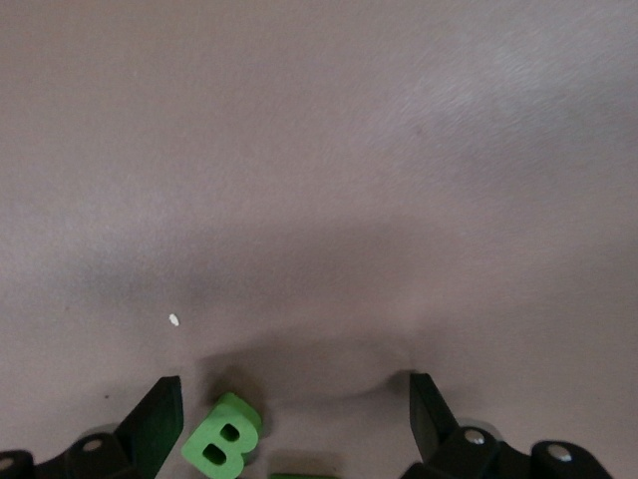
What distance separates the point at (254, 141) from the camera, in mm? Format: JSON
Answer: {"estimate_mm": 144}
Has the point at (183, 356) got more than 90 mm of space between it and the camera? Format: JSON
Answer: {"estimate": true}
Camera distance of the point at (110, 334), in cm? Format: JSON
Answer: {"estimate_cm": 16.0}
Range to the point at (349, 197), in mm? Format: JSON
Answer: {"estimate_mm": 144}
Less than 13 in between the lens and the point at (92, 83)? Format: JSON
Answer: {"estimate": true}
